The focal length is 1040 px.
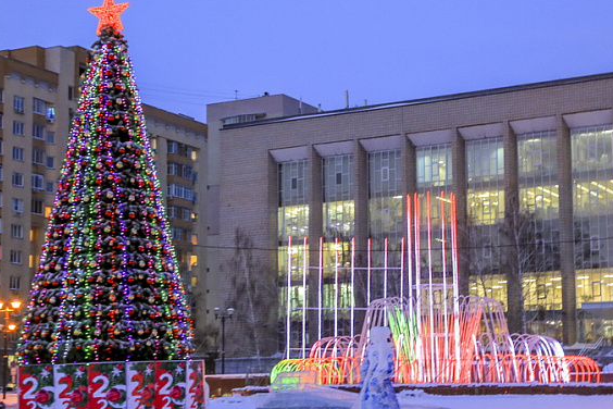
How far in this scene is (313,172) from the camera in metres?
75.4

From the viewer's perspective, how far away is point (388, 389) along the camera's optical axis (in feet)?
65.9

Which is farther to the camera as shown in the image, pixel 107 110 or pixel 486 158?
pixel 486 158

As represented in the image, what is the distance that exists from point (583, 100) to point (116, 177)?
161 feet

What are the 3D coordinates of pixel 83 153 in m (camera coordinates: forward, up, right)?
(22.56, 1.07, -4.75)

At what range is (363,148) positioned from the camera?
244 feet

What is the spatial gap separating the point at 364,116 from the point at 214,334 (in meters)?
20.5

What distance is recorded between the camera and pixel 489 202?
69.9m

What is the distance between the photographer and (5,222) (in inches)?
2957

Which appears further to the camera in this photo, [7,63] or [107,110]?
[7,63]

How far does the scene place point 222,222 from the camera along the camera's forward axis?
3092 inches

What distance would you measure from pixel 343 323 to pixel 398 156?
40.6ft

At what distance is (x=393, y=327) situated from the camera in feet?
113

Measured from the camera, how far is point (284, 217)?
253 ft

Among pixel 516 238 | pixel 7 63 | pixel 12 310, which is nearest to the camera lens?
pixel 12 310

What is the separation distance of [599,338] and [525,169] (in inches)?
504

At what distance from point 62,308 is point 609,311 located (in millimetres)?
45959

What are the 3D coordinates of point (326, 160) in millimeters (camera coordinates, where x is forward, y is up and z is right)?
(76310, 3205, 1473)

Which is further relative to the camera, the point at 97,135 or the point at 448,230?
the point at 448,230

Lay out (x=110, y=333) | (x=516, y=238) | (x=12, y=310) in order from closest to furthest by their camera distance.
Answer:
(x=110, y=333) → (x=12, y=310) → (x=516, y=238)

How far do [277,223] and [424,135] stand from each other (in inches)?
512

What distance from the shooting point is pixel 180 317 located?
22.8 meters

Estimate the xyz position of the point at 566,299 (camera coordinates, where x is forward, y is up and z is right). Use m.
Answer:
(65.48, -6.03, 16.53)
